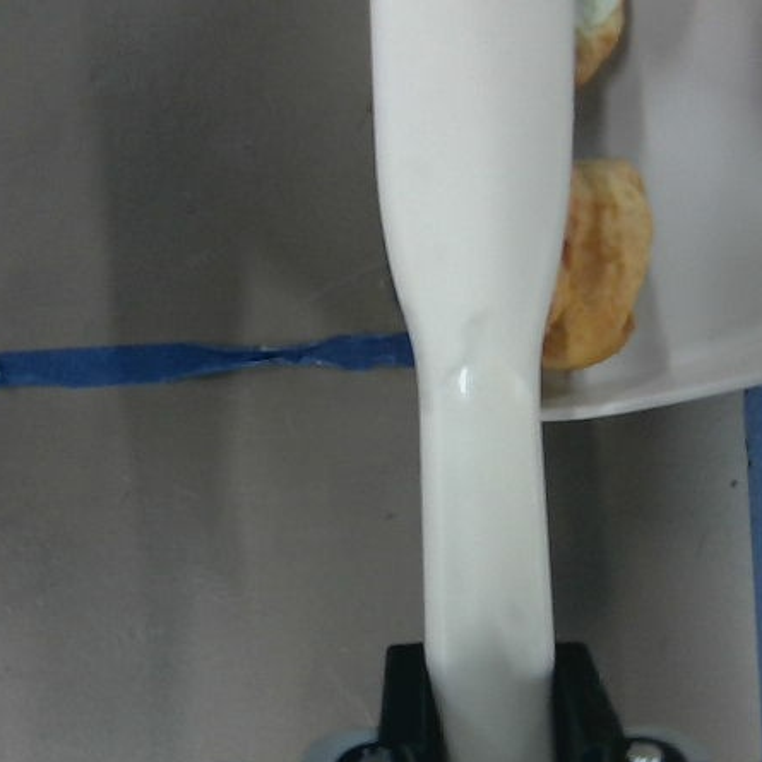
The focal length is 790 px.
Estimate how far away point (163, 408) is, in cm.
20.2
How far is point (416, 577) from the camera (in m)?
0.217
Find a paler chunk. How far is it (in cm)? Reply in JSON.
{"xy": [603, 31], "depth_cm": 20.8}
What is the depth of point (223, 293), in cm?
20.5
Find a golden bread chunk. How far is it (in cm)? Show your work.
Pixel: (595, 259)
Edges: (584, 369), (621, 160)
Span in the image = √((621 − 584)² + (369 − 160)²) = 212 px
Real span ≈ 5.6 cm
Depth = focal length × real span / span in the image = 790 × 5.6 / 212 = 20.9 cm
